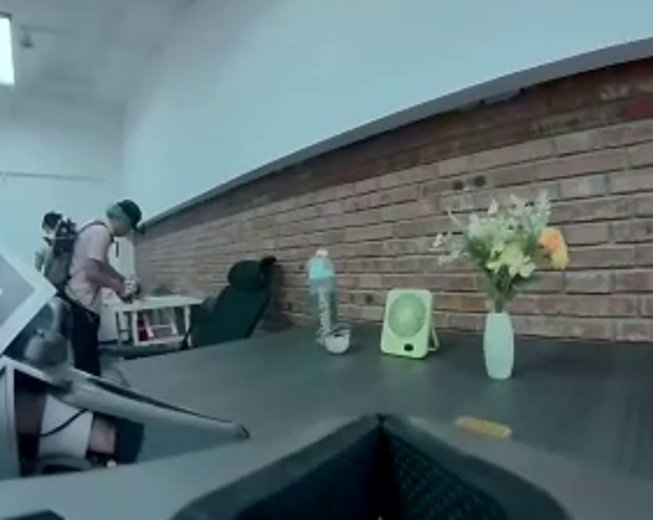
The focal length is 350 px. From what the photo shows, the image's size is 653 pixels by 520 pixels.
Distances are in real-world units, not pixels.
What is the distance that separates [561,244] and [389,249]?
2.413 ft

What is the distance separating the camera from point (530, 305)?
82.0cm

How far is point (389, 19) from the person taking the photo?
980 mm

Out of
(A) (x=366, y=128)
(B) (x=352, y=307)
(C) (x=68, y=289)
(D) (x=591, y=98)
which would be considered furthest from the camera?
(C) (x=68, y=289)

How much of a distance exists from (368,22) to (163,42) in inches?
114.59

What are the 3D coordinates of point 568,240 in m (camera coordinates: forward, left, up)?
(0.740, -0.596, 0.047)

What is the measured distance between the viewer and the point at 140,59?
10.729 feet

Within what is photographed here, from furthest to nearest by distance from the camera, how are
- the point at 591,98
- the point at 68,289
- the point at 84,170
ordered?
the point at 84,170
the point at 68,289
the point at 591,98

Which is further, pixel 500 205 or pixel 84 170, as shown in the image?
pixel 84 170

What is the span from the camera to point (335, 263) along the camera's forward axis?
1.409 metres

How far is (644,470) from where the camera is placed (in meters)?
0.246

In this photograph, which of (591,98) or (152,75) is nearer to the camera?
(591,98)

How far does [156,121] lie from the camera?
2.957 metres

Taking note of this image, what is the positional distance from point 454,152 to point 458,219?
20.9cm

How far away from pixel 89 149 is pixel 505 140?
4914 millimetres

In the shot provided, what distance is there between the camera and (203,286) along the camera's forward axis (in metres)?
2.518

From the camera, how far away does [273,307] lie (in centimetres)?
178.3

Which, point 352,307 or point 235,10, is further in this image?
point 235,10

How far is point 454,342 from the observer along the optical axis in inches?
34.55

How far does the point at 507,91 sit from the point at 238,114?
136.5 cm

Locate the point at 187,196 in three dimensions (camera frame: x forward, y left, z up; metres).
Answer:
(2.320, 0.942, 0.421)

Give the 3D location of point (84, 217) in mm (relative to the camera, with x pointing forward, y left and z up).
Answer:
(4079, 3038, 509)

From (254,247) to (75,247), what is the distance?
1275 mm
